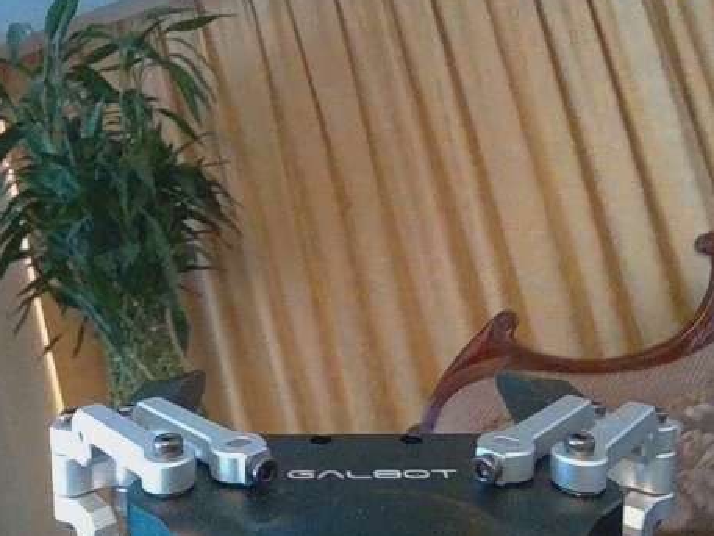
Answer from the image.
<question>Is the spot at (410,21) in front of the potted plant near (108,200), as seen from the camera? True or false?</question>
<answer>False.</answer>
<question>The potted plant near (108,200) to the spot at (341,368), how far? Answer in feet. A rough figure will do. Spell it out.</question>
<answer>Four feet.</answer>
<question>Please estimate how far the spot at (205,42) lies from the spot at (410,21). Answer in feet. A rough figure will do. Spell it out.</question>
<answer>Three feet.</answer>
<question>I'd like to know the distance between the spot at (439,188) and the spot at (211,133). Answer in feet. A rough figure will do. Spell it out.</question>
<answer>Three feet.</answer>
